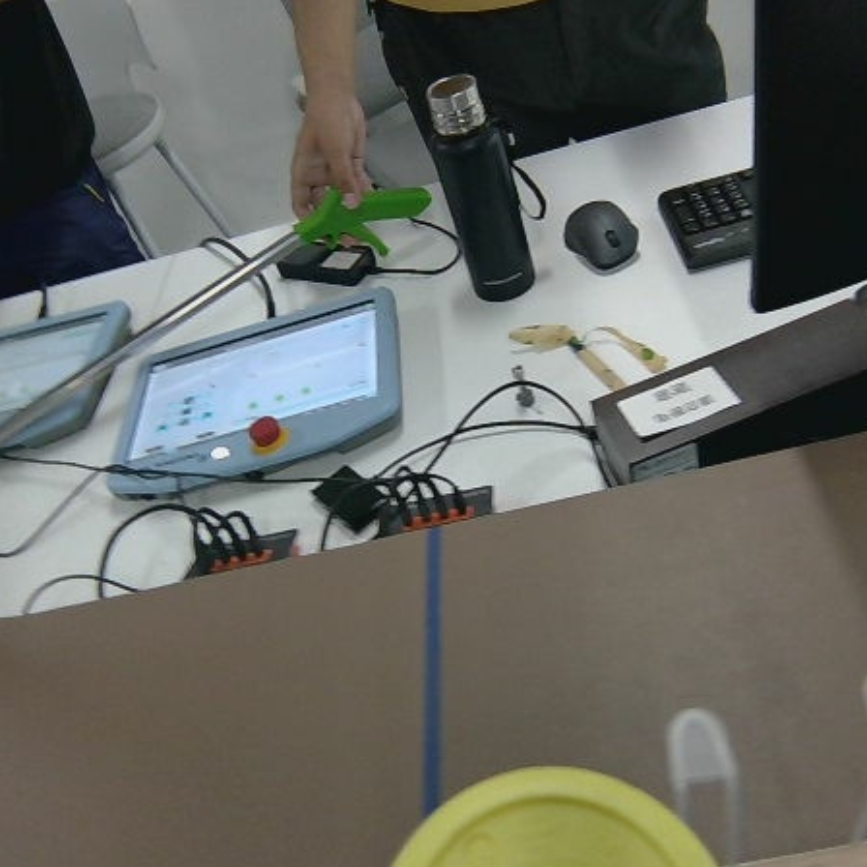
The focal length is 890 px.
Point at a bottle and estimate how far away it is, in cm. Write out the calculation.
Location: (467, 146)
Edges: (448, 79), (516, 297)
Apparent size = √((516 - 448)² + (297 - 79)²) = 228 px
Actual size ≈ 22.8 cm
Depth = focal length · actual size / apparent size = 890 · 22.8 / 228 = 89.0 cm
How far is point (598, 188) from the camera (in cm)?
106.1
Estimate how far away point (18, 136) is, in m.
1.338
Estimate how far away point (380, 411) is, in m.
0.828
